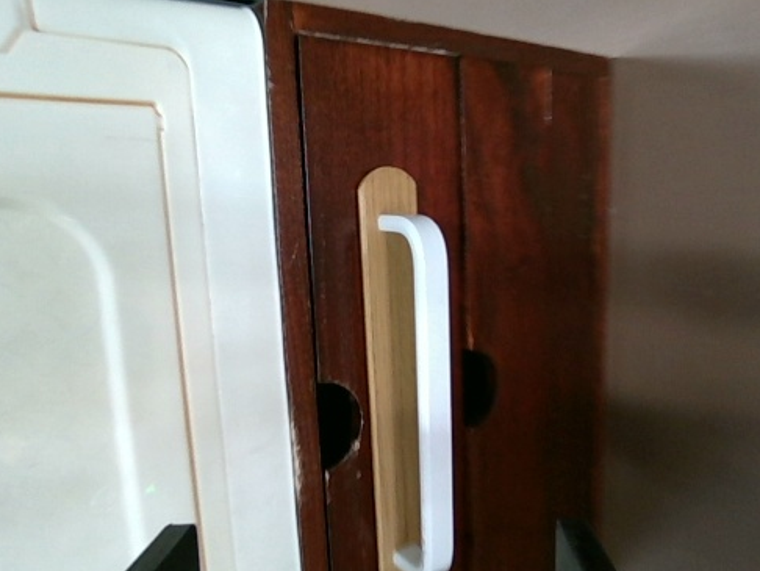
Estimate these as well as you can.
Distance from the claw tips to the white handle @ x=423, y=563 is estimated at 135 mm.
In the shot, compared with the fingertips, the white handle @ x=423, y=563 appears lower.
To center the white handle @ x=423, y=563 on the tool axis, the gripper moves 15 mm to the right and 85 mm down.
